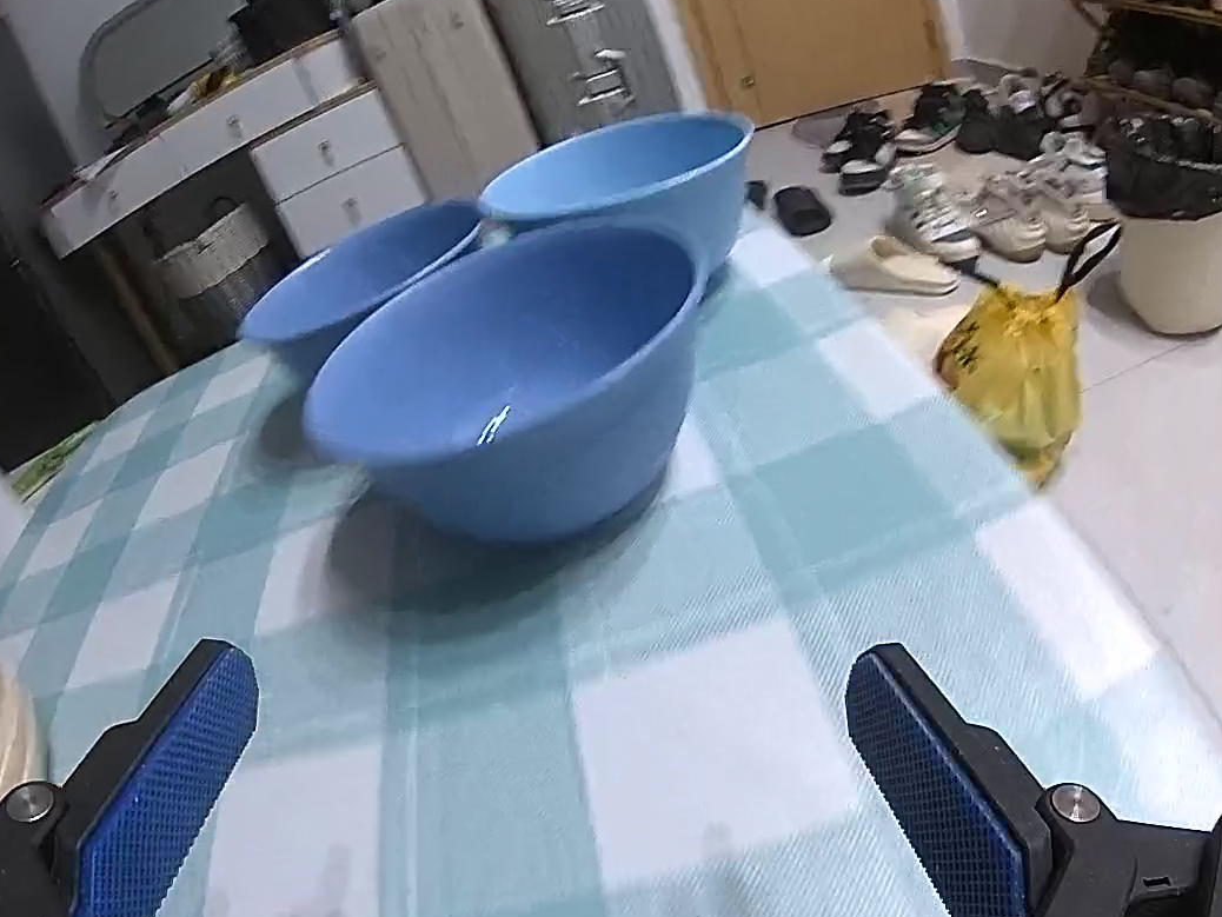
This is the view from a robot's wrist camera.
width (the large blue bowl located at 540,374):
12.1 centimetres
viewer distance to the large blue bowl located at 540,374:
35.4 centimetres
